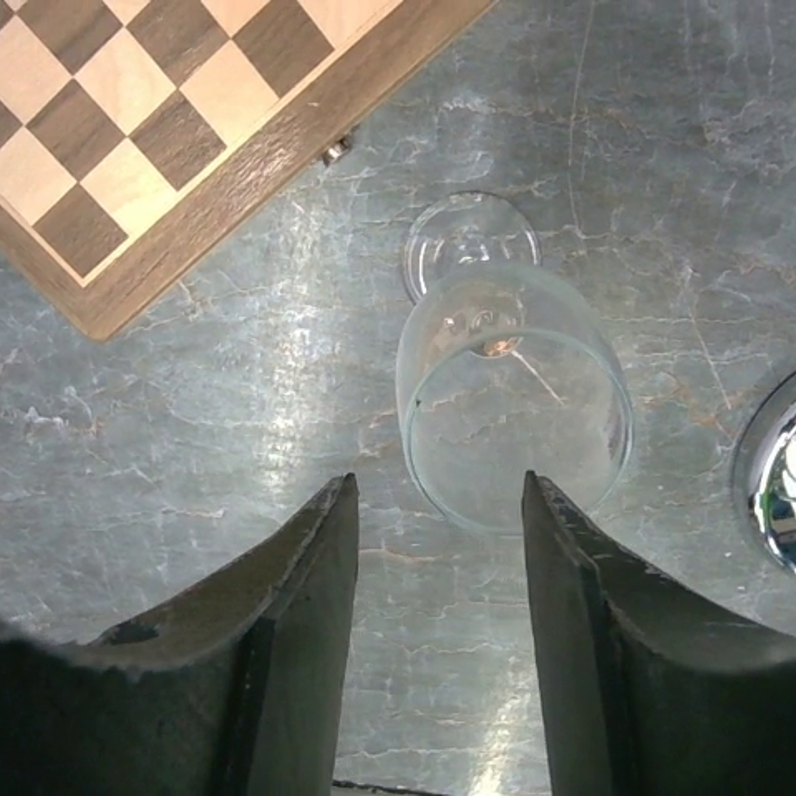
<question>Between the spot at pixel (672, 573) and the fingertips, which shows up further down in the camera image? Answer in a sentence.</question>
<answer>In the camera image, the spot at pixel (672, 573) appears further down.</answer>
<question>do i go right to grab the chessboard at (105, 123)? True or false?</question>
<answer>False</answer>
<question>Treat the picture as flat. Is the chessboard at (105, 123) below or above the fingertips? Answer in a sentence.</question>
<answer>In the picture, the chessboard at (105, 123) is above the fingertips.</answer>
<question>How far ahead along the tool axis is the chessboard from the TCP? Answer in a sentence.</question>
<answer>Along the gripper's pointing direction, the chessboard lies ahead of the fingertips by 0.203 m.</answer>
